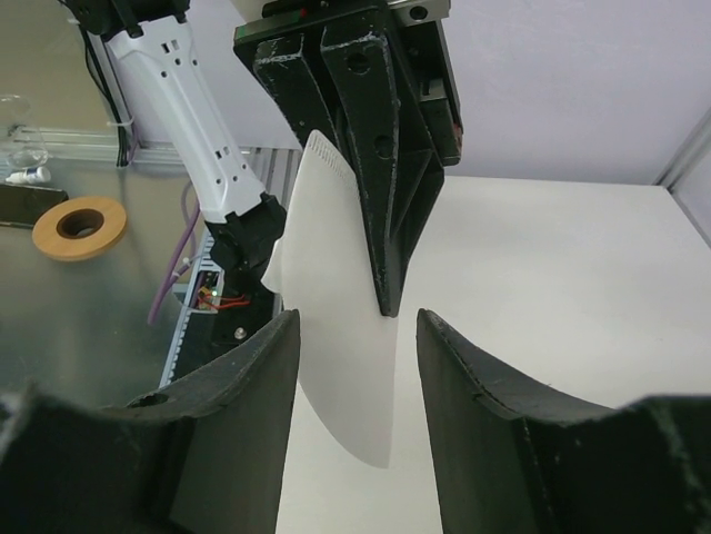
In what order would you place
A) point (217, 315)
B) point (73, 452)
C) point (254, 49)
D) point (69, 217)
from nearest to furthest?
1. point (73, 452)
2. point (254, 49)
3. point (217, 315)
4. point (69, 217)

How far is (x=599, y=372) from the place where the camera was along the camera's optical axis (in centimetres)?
56.1

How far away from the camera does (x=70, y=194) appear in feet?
2.267

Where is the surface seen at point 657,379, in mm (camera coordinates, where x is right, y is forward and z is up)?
(387, 560, -144)

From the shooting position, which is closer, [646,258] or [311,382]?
[311,382]

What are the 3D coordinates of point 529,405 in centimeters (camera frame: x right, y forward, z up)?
(2.7, 7.0, -2.2)

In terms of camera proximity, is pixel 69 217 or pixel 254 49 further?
pixel 69 217

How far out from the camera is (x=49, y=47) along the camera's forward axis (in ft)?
3.297

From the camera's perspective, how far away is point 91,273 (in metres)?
0.595

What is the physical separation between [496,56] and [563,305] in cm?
40.2

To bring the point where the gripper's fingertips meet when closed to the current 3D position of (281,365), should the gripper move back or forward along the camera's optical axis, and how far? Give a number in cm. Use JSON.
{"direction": "back", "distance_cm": 3.5}

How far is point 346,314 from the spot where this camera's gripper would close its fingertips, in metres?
0.027

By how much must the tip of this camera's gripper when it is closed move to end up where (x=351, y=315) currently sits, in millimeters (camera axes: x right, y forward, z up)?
(-2, 30, -2)

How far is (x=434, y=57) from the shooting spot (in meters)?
0.177

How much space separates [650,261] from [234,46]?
74.8 cm

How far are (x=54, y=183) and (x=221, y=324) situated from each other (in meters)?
0.417

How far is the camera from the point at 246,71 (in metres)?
0.706

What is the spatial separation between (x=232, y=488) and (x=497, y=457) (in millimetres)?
44

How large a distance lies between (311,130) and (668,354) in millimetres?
627

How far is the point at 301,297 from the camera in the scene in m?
0.156

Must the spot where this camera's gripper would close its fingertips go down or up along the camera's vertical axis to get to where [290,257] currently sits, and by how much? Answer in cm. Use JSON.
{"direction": "up", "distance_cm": 2.1}

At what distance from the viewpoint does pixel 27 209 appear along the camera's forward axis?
65.3cm

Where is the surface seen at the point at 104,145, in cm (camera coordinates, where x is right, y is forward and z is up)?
(-46.0, 77.5, 22.4)

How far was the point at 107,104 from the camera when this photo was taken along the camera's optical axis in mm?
713

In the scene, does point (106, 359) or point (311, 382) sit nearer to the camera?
point (311, 382)

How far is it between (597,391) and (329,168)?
52.3 cm

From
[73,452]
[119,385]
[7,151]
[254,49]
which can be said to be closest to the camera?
[73,452]
